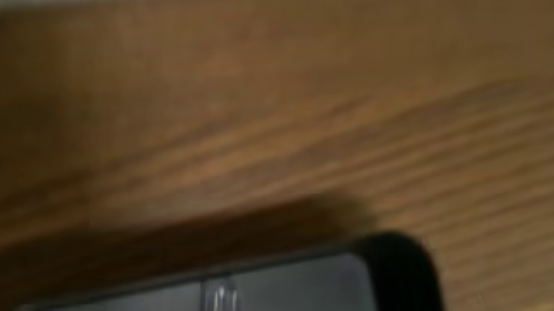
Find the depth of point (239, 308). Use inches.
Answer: Approximately 10 in.
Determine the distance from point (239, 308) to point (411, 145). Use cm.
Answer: Approximately 12 cm.
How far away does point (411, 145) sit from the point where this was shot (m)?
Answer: Approximately 0.30 m.
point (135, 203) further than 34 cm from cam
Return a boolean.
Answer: False
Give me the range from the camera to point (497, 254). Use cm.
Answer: Approximately 31 cm.
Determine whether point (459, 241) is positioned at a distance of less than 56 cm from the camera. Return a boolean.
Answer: True
